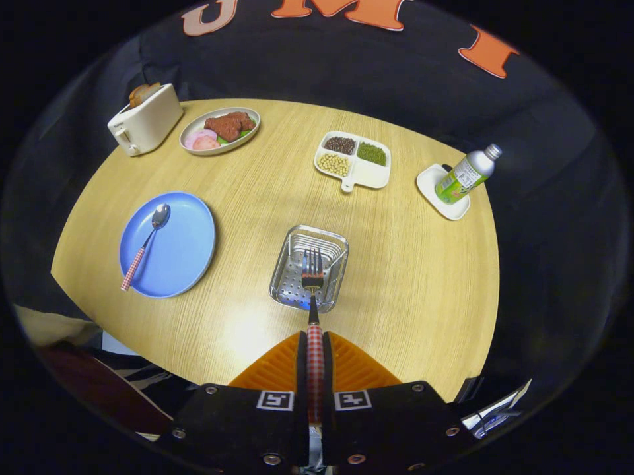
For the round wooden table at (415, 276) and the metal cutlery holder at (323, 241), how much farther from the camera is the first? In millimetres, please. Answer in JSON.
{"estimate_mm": 88}
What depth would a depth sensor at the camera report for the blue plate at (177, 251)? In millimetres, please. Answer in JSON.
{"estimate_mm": 307}
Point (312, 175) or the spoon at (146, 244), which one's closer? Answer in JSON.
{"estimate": "spoon at (146, 244)"}
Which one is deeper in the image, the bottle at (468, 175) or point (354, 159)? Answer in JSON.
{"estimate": "point (354, 159)"}
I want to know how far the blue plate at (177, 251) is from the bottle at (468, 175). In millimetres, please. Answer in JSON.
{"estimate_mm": 514}
